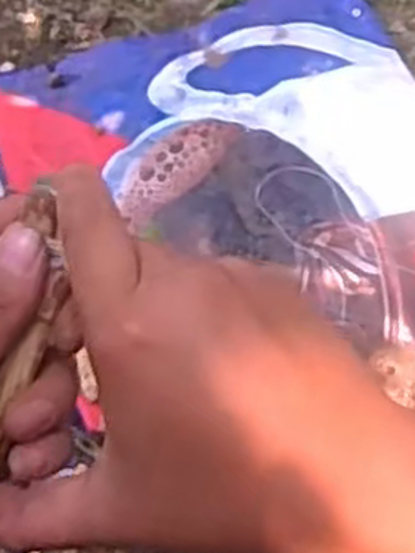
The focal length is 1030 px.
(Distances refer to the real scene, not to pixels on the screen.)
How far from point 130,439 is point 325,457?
0.188 ft

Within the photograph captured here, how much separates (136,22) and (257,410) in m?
1.064

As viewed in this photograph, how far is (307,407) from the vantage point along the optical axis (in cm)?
29.9

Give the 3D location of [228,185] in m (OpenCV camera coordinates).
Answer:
(0.021, -0.092, 1.052)

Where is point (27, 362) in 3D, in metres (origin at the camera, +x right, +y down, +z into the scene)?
(-0.059, 0.029, 0.345)

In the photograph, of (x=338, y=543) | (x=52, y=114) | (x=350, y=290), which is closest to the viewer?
(x=338, y=543)

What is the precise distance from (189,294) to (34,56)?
1029 mm

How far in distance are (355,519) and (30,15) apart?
1.139 meters

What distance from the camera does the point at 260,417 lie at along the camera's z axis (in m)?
0.297

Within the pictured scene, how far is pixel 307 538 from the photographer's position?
0.982 feet

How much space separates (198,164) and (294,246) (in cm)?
15.9

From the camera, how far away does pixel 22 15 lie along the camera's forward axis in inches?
52.31

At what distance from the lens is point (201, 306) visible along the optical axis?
0.299 meters

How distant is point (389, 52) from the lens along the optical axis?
1.138 m

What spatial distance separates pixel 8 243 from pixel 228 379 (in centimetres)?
9.1

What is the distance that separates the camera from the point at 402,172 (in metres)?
1.029

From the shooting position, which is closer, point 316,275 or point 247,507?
point 247,507

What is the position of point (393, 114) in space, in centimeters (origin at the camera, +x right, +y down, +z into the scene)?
(19.6, -17.0, 107.9)

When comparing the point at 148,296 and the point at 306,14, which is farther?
the point at 306,14

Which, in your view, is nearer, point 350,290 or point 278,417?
point 278,417

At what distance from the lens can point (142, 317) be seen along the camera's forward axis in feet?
0.970

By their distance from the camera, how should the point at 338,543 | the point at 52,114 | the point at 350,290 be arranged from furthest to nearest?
the point at 52,114 → the point at 350,290 → the point at 338,543

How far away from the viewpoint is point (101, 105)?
118.7cm
